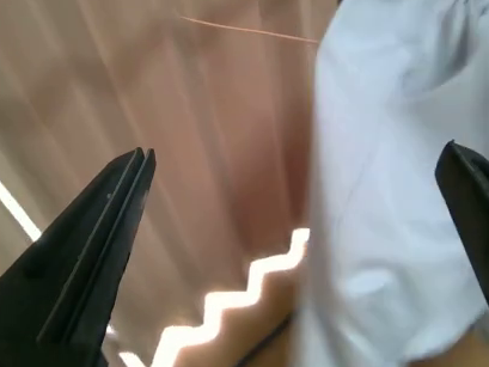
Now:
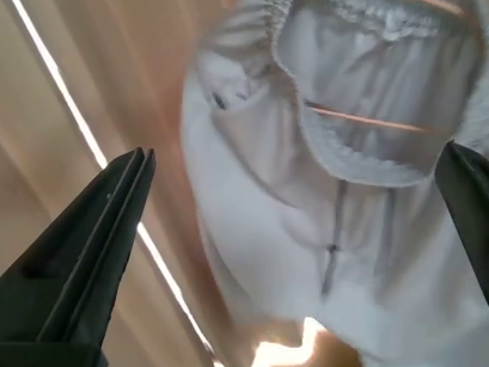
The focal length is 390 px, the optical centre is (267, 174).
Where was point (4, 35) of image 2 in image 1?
out of view
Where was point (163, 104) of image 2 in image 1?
[22, 96]
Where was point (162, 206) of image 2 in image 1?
[34, 189]
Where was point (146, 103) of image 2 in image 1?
[5, 95]
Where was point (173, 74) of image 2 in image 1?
[29, 69]
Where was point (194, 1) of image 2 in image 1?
[40, 6]
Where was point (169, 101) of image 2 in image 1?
[28, 93]
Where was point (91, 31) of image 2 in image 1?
out of view
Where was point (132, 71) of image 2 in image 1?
out of view
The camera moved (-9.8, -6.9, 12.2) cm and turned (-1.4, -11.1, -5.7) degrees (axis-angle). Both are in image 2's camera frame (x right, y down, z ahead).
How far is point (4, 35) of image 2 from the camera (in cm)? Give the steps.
Same point in image 1: out of view, so can't triangulate
Depth by eye: about 39.1 cm
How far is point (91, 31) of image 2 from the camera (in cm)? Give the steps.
Same point in image 1: out of view, so can't triangulate
Depth by eye: about 42.8 cm
